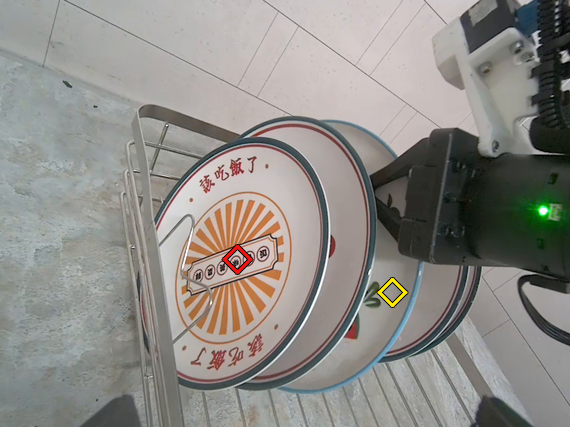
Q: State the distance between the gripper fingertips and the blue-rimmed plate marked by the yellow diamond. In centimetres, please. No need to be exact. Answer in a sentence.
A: The blue-rimmed plate marked by the yellow diamond is located 17 cm from the end effector's fingertips.
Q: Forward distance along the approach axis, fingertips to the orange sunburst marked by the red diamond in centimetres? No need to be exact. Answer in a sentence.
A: Along where the gripper points, the separation between its tips and the orange sunburst marked by the red diamond is 17 cm.
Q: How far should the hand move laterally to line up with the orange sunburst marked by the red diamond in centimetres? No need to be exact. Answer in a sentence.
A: The side-to-side move that centers the gripper on the orange sunburst marked by the red diamond is 5 cm to the left.
